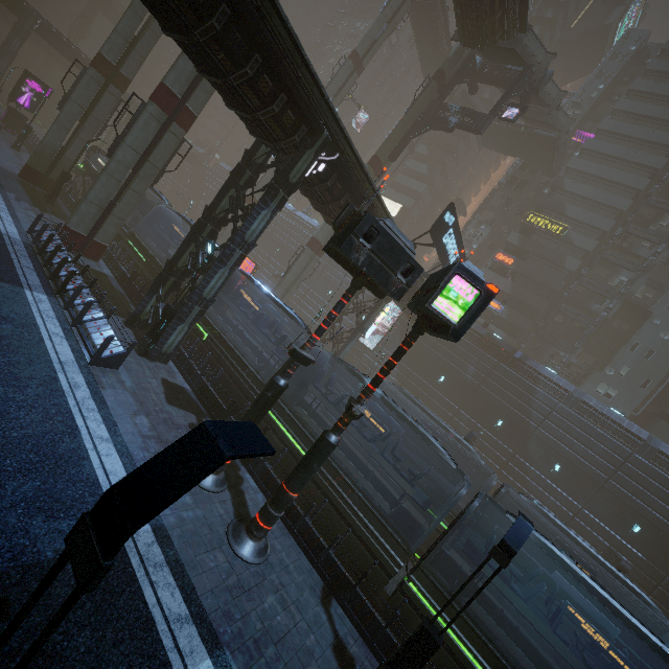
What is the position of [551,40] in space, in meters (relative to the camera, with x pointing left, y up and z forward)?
(-35.66, 48.38, 55.00)

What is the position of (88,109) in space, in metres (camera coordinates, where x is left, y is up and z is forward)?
(17.17, 15.71, 23.33)

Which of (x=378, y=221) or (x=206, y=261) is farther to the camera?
(x=206, y=261)

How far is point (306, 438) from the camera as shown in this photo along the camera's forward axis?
1312 cm

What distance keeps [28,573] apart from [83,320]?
9450 mm

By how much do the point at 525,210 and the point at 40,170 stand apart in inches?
2127

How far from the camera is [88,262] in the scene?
61.7ft

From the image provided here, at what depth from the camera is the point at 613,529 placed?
26.4m

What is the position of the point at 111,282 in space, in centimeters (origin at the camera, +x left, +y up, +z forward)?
(1240, 287, 1858)

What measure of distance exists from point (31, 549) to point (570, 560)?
1313 centimetres

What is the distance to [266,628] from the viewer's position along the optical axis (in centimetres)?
768

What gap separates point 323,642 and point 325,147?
1645cm

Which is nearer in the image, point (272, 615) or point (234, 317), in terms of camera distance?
point (272, 615)

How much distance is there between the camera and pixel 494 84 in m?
30.5

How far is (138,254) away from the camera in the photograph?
70.9 feet

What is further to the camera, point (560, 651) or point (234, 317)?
point (234, 317)

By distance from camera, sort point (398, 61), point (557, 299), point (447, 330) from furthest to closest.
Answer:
point (398, 61) > point (557, 299) > point (447, 330)

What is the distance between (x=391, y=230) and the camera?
9500 millimetres

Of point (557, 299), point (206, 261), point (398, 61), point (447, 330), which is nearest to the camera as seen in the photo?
point (447, 330)

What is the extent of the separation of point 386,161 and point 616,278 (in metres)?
32.7

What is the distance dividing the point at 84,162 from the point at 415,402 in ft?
111

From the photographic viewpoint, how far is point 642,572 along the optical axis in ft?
82.0

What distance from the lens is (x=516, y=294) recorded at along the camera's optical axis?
42.6 metres
